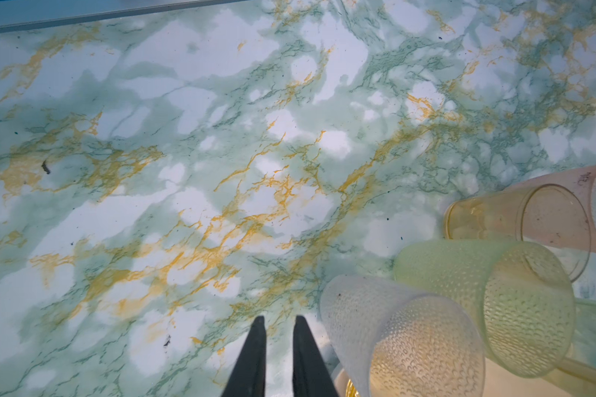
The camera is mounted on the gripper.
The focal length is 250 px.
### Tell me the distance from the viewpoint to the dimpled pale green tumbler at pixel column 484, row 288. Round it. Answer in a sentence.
Looking through the camera, the dimpled pale green tumbler at pixel column 484, row 288 is about 15 cm away.

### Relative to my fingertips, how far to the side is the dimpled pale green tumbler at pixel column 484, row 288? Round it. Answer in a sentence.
The lateral move that lines the hand up with the dimpled pale green tumbler at pixel column 484, row 288 is 13 cm to the right.

